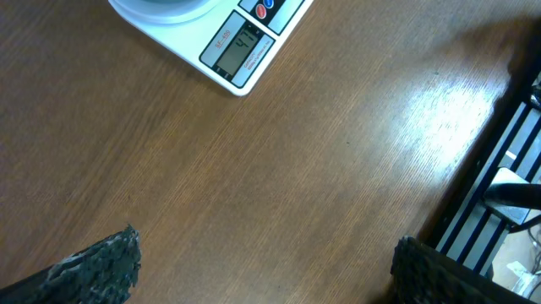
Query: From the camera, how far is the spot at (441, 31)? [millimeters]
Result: approx. 326 millimeters
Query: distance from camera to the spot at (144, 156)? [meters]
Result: approx. 0.297 meters
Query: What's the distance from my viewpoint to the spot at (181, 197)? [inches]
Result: approx. 11.6 inches
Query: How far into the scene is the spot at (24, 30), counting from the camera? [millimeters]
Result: approx. 303 millimeters
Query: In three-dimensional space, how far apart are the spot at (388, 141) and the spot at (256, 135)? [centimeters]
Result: approx. 15.0 centimeters
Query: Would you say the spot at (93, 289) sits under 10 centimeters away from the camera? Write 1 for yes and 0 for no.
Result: 1
